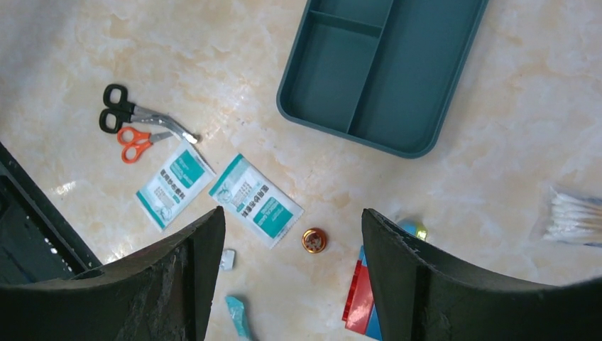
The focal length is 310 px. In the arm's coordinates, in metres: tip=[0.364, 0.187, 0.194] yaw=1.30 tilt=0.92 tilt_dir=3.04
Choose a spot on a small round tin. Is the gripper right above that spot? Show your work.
Small round tin: at (314, 240)
Going straight down, the gripper lands at: (333, 197)
Offset right in the image ≈ -0.019 m
Offset up in the image ≈ -0.045 m
Image right, in the arm's axes = (cos(yaw), sin(yaw)) = (cos(1.30), sin(1.30)) = (0.267, 0.964)
Image up, in the arm's axes = (-sin(yaw), cos(yaw)) = (-0.964, 0.267)
Move = offset right × image right + offset up × image up = -0.019 × (0.267, 0.964) + (-0.045) × (-0.964, 0.267) = (0.038, -0.030) m
New position = tip + move = (0.364, 0.187) + (0.038, -0.030) = (0.402, 0.157) m
Distance to move = √(0.038² + (-0.030)²) = 0.048 m
Lined up (within 0.02 m)? 0.048 ≥ 0.02, so no
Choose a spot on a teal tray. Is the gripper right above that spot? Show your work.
Teal tray: at (383, 71)
Going straight down, the gripper lands at: (333, 197)
Offset right in the image ≈ 0.052 m
Offset up in the image ≈ 0.127 m
Image right, in the arm's axes = (cos(yaw), sin(yaw)) = (cos(1.30), sin(1.30)) = (0.267, 0.964)
Image up, in the arm's axes = (-sin(yaw), cos(yaw)) = (-0.964, 0.267)
Move = offset right × image right + offset up × image up = 0.052 × (0.267, 0.964) + 0.127 × (-0.964, 0.267) = (-0.109, 0.084) m
New position = tip + move = (0.364, 0.187) + (-0.109, 0.084) = (0.255, 0.271) m
Distance to move = √((-0.109)² + 0.084²) = 0.138 m
Lined up (within 0.02 m)? 0.138 ≥ 0.02, so no
